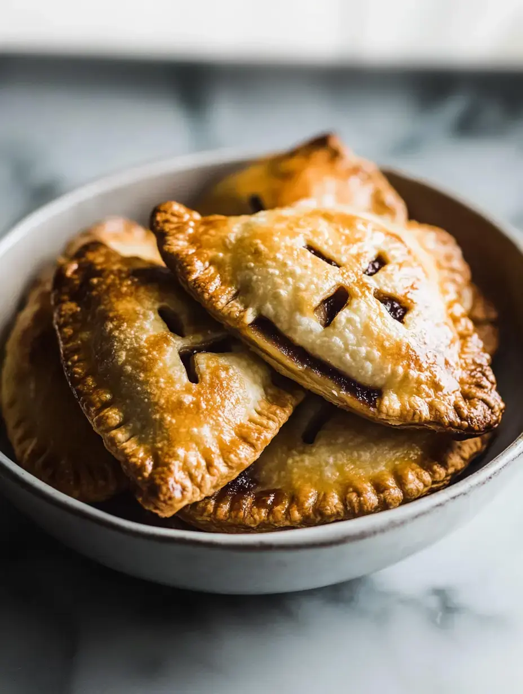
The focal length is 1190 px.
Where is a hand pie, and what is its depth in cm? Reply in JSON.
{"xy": [340, 310], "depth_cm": 35.2}
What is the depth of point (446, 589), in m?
0.38
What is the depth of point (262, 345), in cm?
34.6
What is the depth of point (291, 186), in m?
0.42
